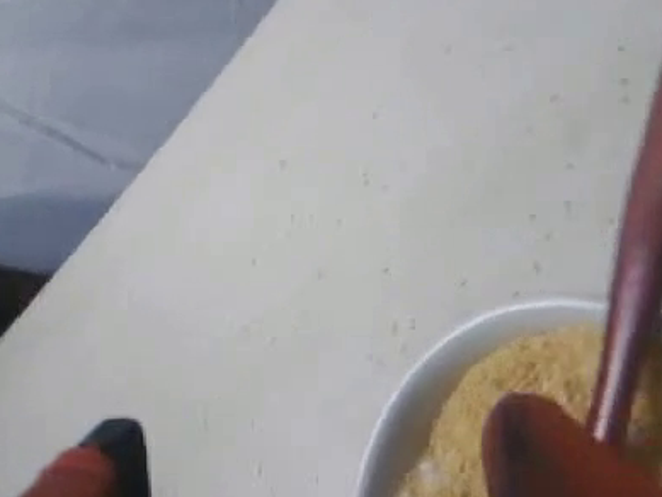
Q1. Depth of the bowl near <390, 453> from the viewer in centimetres? Just the number.
A1. 21.2

Q2. What distance separates the point at <404, 491> from the camera in centimetres? Just the number.
A2. 21.1

Q3. Which of the two, the point at <240, 458> or the point at <656, 269>, is further from the camera?
A3. point at <240, 458>

Q4. Looking at this photo, is the point at <395, 21> or the point at <109, 51> farther from where the picture was taken?
A4. point at <109, 51>

Q5. What is the depth value of the point at <167, 24> in centimetres? Just the number.
A5. 57.8

